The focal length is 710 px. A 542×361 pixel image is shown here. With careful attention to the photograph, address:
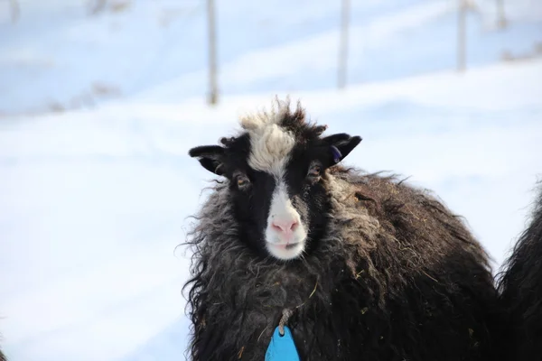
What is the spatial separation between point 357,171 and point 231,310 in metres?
1.56

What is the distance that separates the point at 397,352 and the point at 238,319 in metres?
1.08

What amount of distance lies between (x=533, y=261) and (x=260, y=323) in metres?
1.90

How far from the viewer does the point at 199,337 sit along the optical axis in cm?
507

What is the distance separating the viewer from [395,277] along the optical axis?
4840 mm

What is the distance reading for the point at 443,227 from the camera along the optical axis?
18.4ft

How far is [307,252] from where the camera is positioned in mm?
4762

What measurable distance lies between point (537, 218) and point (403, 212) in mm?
941

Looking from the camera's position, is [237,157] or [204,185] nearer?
[237,157]

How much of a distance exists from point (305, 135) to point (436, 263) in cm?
134

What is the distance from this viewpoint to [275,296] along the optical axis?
4.79 m

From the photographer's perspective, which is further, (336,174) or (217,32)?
(217,32)

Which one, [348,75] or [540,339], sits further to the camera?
[348,75]

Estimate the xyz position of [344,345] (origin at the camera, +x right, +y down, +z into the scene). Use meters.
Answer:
(0.48, 1.08, 4.64)

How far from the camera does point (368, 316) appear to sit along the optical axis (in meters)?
4.70

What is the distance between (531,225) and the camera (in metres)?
5.09

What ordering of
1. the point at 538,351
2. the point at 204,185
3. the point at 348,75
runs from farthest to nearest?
the point at 348,75
the point at 204,185
the point at 538,351

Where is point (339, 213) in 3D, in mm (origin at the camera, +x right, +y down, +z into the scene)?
(468, 226, 4848)

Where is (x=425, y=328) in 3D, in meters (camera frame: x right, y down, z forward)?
(1.04, 1.01, 4.79)

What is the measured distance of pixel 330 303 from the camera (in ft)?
15.5

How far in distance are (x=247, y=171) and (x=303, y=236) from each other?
0.65 meters

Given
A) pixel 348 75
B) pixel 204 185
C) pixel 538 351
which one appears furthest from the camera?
pixel 348 75

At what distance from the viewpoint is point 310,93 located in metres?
24.0
